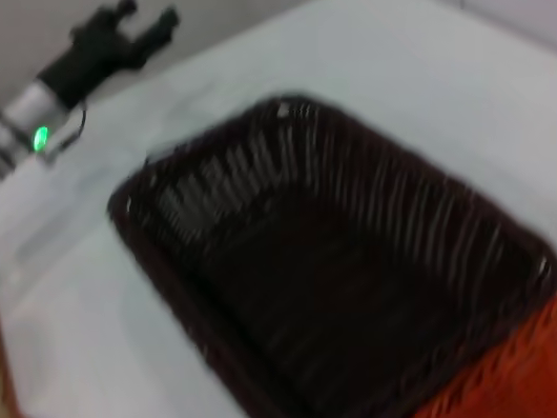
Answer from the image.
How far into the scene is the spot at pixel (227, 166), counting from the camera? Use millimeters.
The distance between the lens and the spot at pixel (227, 166) is 540 mm.

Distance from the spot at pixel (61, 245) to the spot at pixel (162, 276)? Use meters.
A string stretched from the spot at pixel (162, 276) to the spot at pixel (61, 245) would measure 0.227 m.

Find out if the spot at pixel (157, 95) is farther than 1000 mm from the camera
no

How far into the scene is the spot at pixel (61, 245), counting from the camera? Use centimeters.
Measured from the camera, the spot at pixel (61, 245) is 61.8 cm away.

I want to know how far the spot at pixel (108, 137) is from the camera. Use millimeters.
The spot at pixel (108, 137) sits 734 mm from the camera.

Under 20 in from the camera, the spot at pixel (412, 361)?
yes

